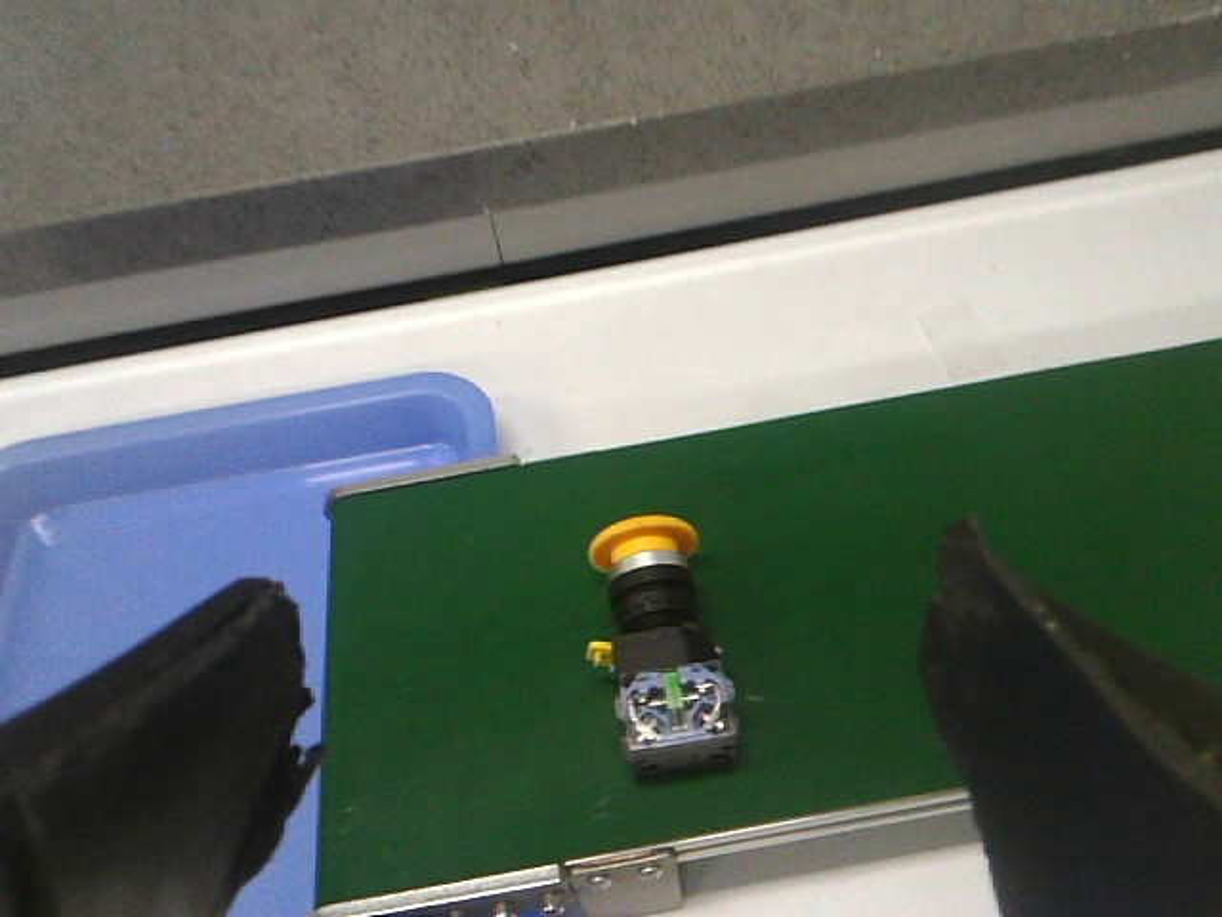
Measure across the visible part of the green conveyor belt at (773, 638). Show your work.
Real size ≈ 14.5 cm
Edges: (735, 429), (805, 813)
Apparent size = √((805 − 735)² + (813 − 429)²) = 390 px
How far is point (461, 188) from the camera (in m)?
0.481
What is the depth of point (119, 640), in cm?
41.8
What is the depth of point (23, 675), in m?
0.411
